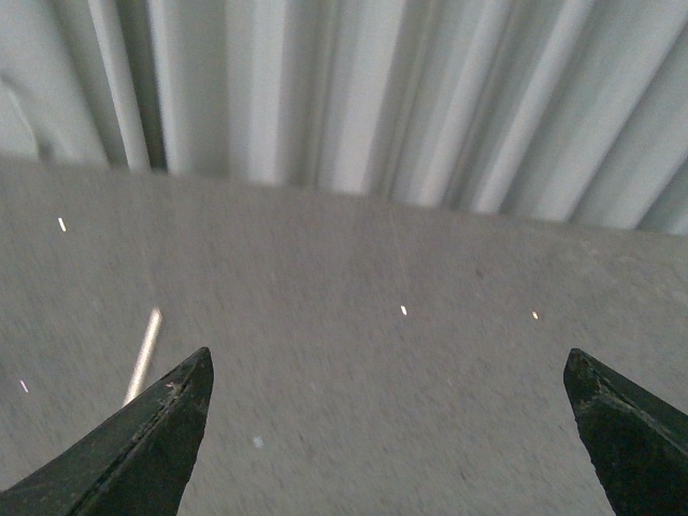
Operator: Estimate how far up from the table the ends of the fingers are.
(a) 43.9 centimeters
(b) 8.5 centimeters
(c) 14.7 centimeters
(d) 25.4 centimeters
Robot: (d) 25.4 centimeters
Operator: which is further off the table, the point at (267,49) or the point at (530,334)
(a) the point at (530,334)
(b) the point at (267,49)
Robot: (b) the point at (267,49)
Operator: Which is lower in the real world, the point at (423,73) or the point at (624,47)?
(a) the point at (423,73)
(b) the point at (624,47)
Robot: (a) the point at (423,73)
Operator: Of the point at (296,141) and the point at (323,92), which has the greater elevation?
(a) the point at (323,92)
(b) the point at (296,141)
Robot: (a) the point at (323,92)
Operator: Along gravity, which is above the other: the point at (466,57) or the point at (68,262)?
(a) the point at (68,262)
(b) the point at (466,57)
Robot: (b) the point at (466,57)
